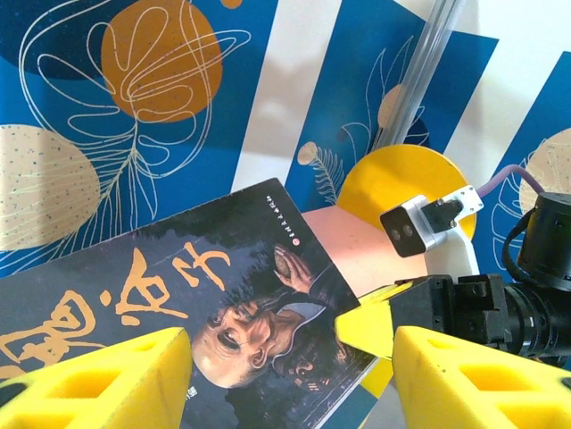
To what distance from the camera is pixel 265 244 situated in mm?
237

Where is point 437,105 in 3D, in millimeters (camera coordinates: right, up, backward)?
(331, 236, -762)

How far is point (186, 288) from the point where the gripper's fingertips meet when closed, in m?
0.13

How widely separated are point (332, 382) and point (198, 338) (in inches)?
3.42

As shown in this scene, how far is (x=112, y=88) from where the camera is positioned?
0.43m

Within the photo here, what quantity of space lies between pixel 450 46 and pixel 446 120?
151mm

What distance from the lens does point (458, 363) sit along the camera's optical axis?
70 millimetres

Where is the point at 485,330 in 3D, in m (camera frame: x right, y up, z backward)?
(0.123, -0.072, -0.214)

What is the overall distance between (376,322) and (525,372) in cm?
16.3

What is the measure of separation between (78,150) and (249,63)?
0.890ft

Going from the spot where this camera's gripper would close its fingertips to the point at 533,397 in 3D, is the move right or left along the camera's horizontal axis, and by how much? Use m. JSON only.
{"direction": "right", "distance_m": 0.039}

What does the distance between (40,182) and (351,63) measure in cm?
54.4

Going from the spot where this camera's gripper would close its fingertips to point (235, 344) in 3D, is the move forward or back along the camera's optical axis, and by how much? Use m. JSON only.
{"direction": "forward", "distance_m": 0.109}

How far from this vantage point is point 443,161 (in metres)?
0.46

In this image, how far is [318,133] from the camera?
2.283 feet

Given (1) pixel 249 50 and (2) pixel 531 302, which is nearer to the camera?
(2) pixel 531 302

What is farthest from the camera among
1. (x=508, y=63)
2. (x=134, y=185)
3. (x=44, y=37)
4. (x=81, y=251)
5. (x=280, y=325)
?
(x=508, y=63)

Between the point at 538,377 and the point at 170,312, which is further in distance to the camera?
the point at 170,312

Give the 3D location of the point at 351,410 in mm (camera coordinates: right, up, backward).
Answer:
(102, -305, -541)

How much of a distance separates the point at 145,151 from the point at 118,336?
371 mm

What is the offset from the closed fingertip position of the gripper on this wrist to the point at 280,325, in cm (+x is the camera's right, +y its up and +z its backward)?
(-0.5, -3.5, -12.5)

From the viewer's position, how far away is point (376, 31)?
657 millimetres

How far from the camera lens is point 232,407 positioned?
0.608 ft

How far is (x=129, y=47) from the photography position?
424 mm

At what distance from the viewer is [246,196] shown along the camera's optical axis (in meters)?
0.25

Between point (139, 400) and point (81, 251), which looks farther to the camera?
point (81, 251)

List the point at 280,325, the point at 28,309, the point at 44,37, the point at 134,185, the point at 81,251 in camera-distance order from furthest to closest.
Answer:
the point at 134,185
the point at 44,37
the point at 280,325
the point at 81,251
the point at 28,309
